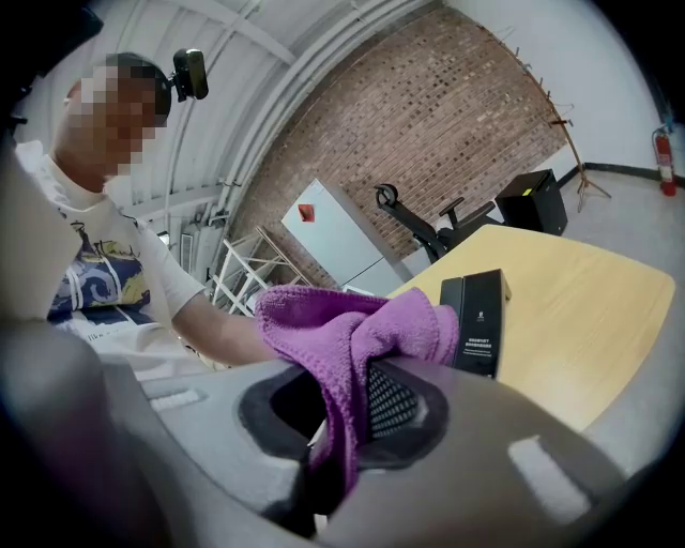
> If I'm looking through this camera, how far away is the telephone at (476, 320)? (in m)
Roughly 0.213 m.
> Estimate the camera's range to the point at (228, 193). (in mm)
Roughly 1631 mm.
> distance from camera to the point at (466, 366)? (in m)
Roughly 0.191 m.
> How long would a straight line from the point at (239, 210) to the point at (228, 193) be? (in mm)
Roughly 501 mm.
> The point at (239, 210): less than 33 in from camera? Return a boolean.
False
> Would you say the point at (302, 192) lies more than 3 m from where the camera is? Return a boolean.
False
